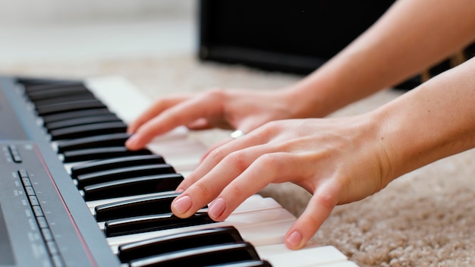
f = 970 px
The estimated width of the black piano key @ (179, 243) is 1 cm.
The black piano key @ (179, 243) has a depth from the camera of 66 cm.
